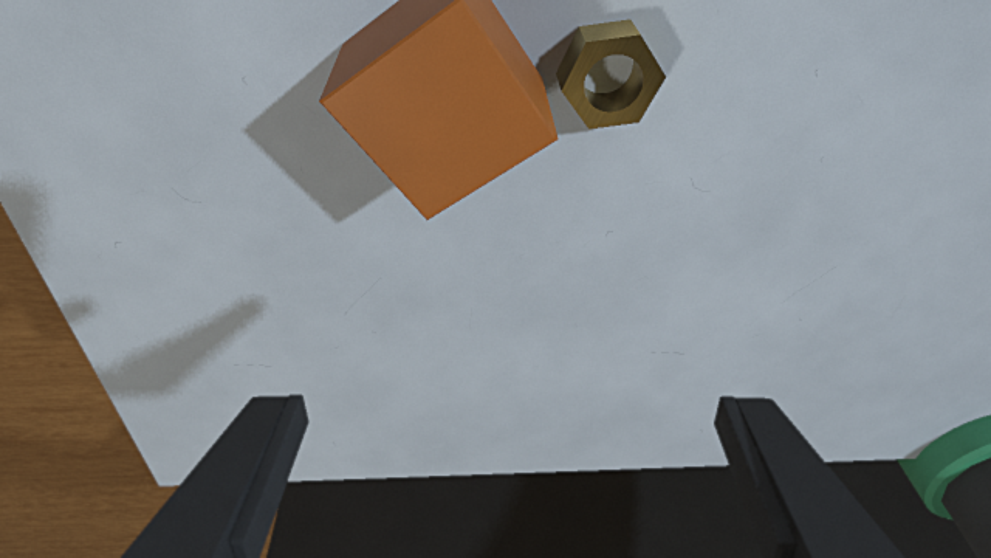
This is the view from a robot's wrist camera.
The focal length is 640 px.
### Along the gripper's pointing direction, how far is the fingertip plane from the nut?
For the fingertips to be even with the nut, the arm must advance 16.0 cm.

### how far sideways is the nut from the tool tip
In the left-right direction, the nut is displaced from the claw by 4.1 cm to the right.

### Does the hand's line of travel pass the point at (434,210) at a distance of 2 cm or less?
No.

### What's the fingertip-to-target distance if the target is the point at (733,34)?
Right now, the point at (733,34) is 18.9 cm from the gripper tips.

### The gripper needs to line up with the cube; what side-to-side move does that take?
The side-to-side move that centers the gripper on the cube is 2.1 cm to the left.

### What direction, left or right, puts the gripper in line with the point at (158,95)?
To grasp the point at (158,95), the jaws have to slide left.

